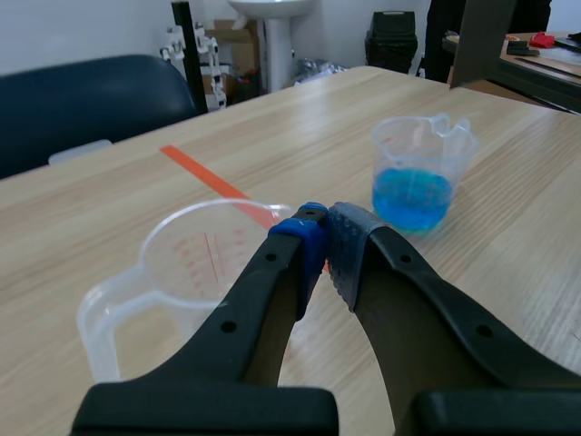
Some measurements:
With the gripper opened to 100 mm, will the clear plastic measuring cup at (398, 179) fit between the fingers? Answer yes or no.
Yes.
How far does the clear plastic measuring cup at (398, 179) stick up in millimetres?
82 mm.
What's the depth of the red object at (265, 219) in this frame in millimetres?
239 mm.
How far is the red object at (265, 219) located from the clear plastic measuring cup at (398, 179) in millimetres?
144 mm.
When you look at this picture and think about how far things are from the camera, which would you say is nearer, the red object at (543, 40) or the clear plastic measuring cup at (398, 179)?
The clear plastic measuring cup.
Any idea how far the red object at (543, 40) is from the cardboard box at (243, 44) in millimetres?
1943 mm.
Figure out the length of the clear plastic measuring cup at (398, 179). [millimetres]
113 mm.
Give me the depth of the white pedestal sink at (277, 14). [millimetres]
2246 mm.
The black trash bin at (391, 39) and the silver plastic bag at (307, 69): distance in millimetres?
590 mm.
